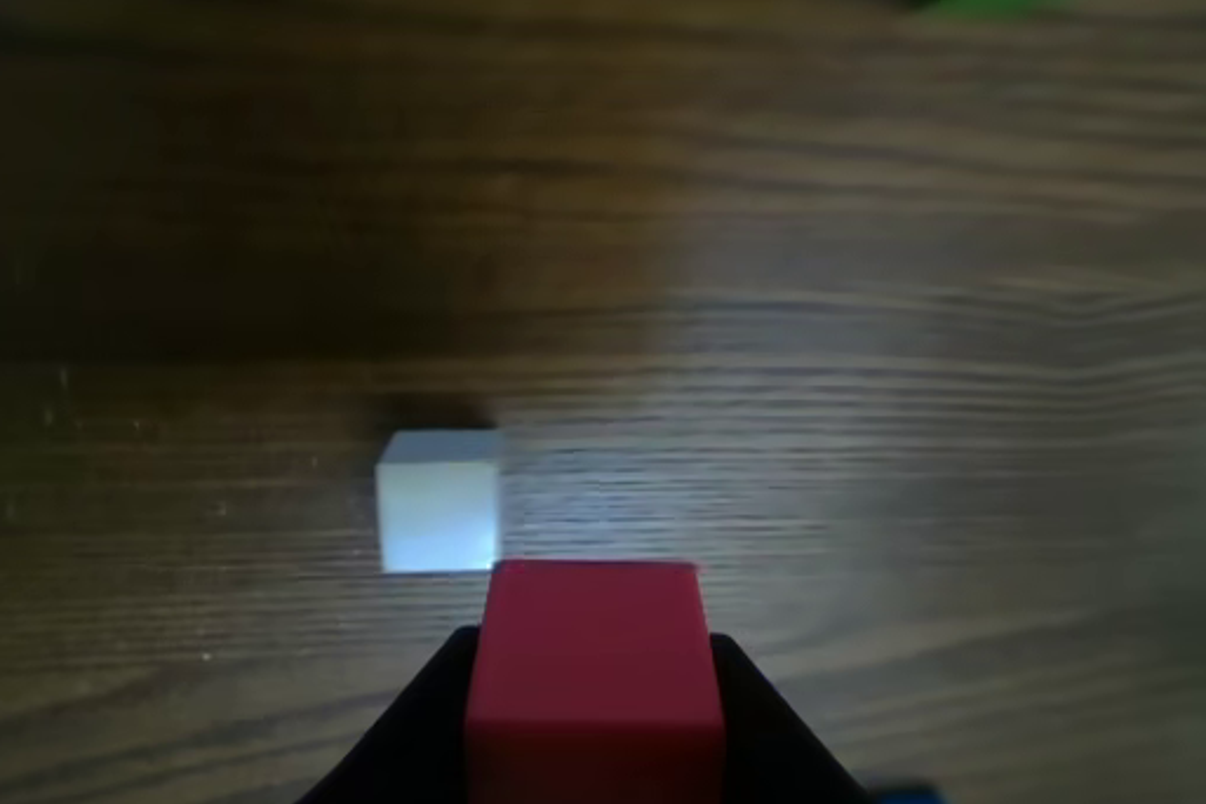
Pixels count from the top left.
Prompt: Depth of the red cube @ 595,678 from the viewer, in cm? Return JSON.
Response: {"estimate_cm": 8}

Prompt: how far away is the white cube @ 438,501 from the camera in this shot
Use cm. Return JSON.
Response: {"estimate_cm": 16}

Prompt: Quick one: is the white cube @ 438,501 under 4.6 centimeters wide? Return JSON.
Response: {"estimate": true}

Prompt: What's the distance between the white cube @ 438,501 and the red cube @ 595,678, in cm? Return JSON.
Response: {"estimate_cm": 9}

